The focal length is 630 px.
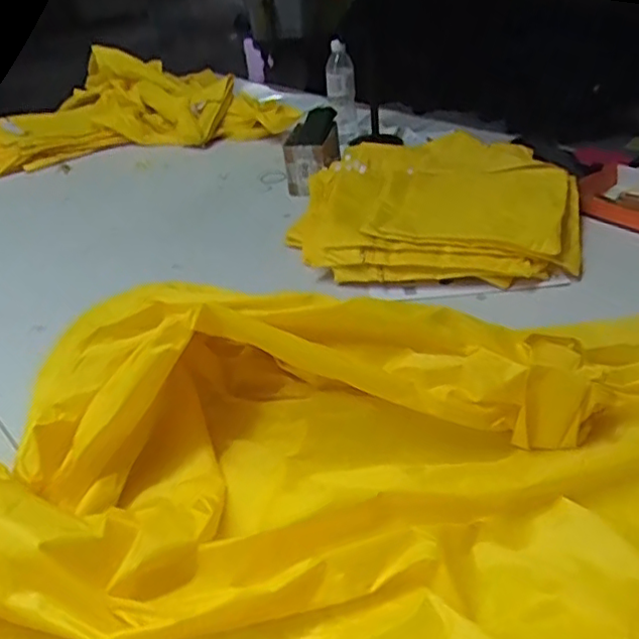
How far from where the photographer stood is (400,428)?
2.190 ft

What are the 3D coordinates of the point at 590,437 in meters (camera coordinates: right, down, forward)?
(0.282, 0.123, 0.654)

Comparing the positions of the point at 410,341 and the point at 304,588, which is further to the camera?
the point at 410,341

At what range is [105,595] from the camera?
502 millimetres

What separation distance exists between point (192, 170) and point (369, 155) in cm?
44.0

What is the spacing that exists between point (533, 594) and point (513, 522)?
64mm

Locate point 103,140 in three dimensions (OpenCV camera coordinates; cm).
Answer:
(-53.4, -44.1, 154.9)

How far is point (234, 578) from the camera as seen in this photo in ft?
1.762

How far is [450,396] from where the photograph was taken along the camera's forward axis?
634 mm

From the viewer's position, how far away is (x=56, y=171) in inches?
57.86

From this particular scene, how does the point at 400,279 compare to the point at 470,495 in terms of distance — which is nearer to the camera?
the point at 470,495

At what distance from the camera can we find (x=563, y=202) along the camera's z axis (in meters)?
0.938

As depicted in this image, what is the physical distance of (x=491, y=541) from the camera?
1.877 feet

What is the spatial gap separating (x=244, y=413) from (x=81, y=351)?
0.633ft

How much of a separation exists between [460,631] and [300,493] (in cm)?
19.7

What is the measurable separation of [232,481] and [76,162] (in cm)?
106.8

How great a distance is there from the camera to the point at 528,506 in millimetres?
574

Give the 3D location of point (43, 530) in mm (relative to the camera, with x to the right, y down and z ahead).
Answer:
(-229, 175, 521)

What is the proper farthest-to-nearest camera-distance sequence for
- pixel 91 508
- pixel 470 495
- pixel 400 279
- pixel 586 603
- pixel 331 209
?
pixel 331 209 > pixel 400 279 > pixel 91 508 > pixel 470 495 > pixel 586 603

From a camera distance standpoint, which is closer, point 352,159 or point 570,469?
point 570,469

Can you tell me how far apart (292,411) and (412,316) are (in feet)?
0.566

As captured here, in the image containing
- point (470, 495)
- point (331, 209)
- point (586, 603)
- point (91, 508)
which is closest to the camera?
point (586, 603)

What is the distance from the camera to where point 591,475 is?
1.975 ft
